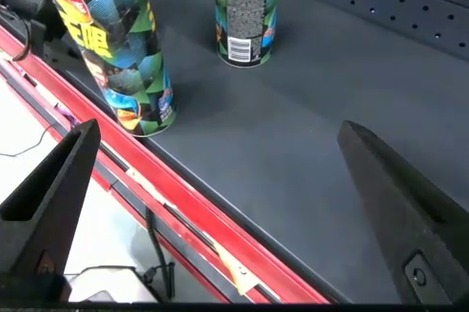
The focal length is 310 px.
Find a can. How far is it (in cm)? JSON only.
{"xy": [103, 4], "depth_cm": 18.1}
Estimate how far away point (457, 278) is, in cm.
6.6
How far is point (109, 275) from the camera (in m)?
1.111
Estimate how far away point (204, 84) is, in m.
0.340
